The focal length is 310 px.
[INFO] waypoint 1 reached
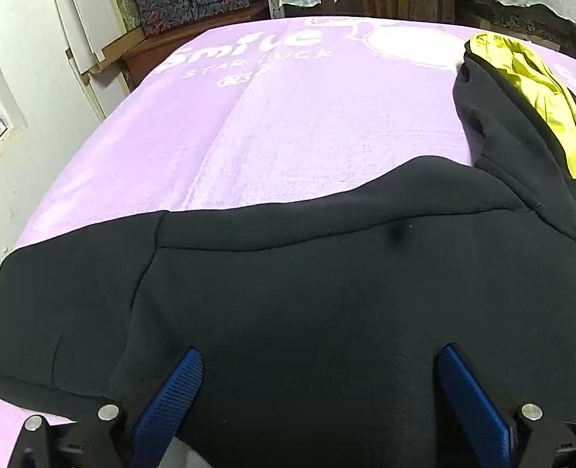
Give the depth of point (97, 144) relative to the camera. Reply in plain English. I'd estimate 27.7 cm.
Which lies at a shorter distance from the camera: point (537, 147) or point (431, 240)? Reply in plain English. Point (431, 240) is in front.
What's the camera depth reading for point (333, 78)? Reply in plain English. Around 26.9 cm.
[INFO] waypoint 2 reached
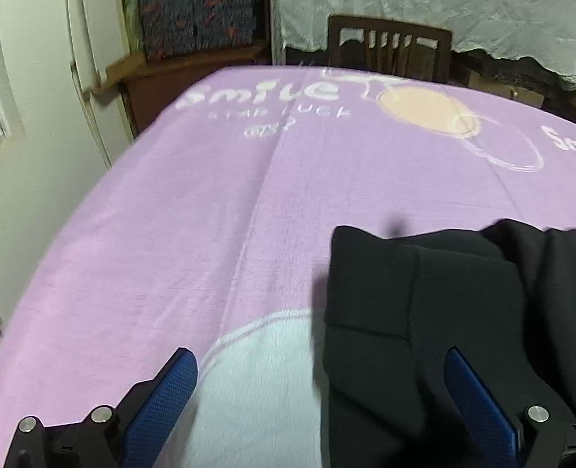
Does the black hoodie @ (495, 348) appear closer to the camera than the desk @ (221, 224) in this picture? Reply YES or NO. YES
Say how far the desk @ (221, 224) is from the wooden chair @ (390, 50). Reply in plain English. Estimated: 73.6 cm.
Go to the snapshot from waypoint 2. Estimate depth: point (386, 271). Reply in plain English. 14.7 cm or so.
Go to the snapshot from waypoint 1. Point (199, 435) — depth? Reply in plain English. I'd estimate 9.3 cm.
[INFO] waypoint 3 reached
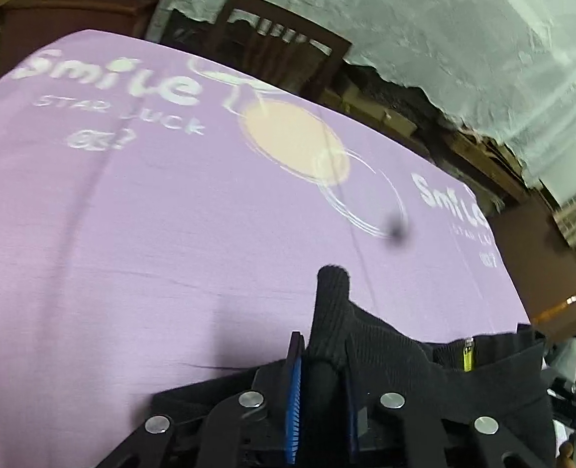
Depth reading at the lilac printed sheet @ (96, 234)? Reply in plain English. Estimated at 17.4 cm.
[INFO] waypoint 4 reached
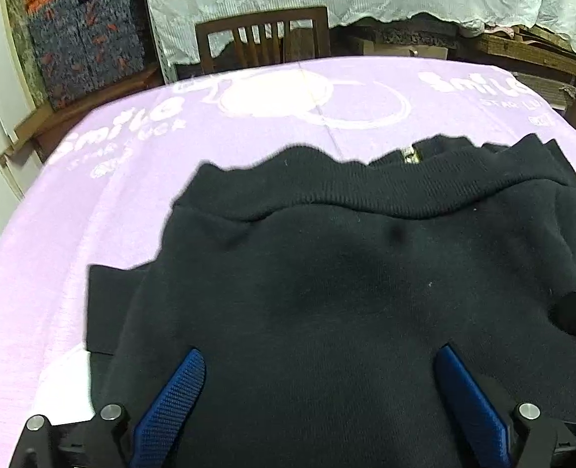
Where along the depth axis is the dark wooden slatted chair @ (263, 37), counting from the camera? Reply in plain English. 69.5 cm or so.
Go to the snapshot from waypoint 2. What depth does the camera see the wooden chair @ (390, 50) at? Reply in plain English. It's 68.5 cm away.
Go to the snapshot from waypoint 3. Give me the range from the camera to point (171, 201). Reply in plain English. 22.2 cm or so.
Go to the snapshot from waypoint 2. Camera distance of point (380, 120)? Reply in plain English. Somewhere near 35.3 cm.
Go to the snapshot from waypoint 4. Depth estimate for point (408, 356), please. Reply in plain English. It's 9.8 cm away.
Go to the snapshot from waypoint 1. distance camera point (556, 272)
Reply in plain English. I'd say 10.7 cm.
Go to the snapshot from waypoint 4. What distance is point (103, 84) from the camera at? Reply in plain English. Estimated at 98.2 cm.
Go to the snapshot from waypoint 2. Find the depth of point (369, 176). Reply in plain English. 27.0 cm, roughly.
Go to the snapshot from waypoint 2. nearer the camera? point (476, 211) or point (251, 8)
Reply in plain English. It's point (476, 211).
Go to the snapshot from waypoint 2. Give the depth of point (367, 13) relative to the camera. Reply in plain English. Roughly 75.5 cm.
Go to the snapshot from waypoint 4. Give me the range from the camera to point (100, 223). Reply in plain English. Roughly 24.7 cm.
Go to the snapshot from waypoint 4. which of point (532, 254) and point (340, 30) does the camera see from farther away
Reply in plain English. Point (340, 30) is the more distant one.
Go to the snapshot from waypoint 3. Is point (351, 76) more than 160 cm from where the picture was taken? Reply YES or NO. NO
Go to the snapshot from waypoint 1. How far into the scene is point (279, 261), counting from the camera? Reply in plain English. I'd estimate 13.3 cm.
